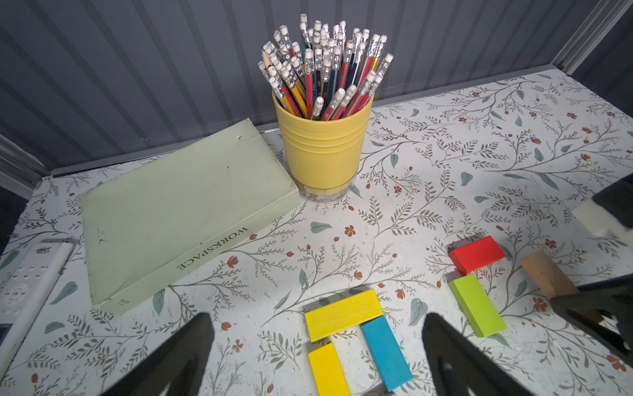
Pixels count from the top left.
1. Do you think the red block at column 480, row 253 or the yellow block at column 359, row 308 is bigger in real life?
the yellow block
